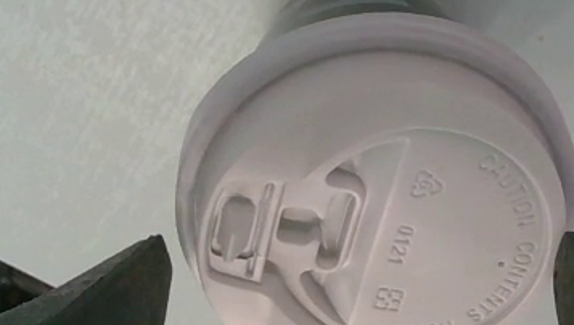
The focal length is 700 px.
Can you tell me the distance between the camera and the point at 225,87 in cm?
14.6

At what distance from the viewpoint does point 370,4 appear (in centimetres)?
18.8

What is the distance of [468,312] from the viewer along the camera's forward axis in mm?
145

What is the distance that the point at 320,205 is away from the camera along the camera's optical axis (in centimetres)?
13.8

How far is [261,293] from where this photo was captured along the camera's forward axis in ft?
0.48

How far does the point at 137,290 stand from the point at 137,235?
15.5 cm

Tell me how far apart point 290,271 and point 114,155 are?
140 mm

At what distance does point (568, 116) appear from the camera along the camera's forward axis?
237mm

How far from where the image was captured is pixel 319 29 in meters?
0.14

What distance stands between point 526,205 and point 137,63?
0.15m

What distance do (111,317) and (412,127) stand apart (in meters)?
0.06

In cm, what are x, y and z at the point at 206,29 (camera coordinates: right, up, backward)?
(-2.6, 4.4, -23.6)

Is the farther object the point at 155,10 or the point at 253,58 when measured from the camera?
the point at 155,10

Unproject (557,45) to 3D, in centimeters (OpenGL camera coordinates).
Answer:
(9.1, 3.9, -22.5)

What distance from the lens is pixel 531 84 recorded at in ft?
0.45

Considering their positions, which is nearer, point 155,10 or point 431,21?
point 431,21

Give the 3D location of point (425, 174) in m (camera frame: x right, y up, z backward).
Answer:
(0.027, -0.002, -0.132)

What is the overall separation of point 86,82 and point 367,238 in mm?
148

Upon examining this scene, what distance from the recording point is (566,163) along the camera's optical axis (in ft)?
0.47

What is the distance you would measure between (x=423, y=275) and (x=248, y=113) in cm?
4.9
